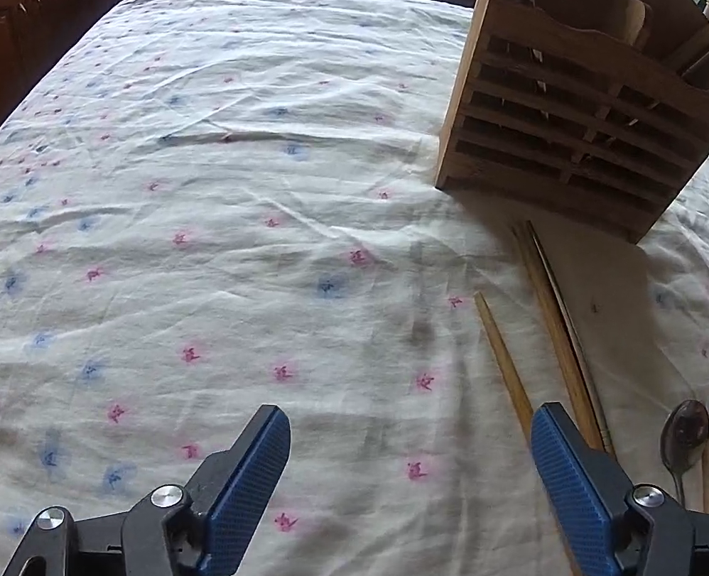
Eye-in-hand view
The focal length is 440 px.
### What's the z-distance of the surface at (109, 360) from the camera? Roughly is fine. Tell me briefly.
Measured from the camera, the surface at (109, 360) is 16 centimeters away.

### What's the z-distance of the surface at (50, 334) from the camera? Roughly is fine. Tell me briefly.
Measured from the camera, the surface at (50, 334) is 17 centimeters away.

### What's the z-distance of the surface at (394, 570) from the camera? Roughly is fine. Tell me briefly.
Measured from the camera, the surface at (394, 570) is 13 centimeters away.

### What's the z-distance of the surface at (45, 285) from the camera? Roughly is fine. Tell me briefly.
Measured from the camera, the surface at (45, 285) is 18 centimeters away.

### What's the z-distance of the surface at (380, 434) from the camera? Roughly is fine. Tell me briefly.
Measured from the camera, the surface at (380, 434) is 16 centimeters away.

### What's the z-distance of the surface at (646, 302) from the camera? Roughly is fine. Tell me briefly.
Measured from the camera, the surface at (646, 302) is 21 centimeters away.

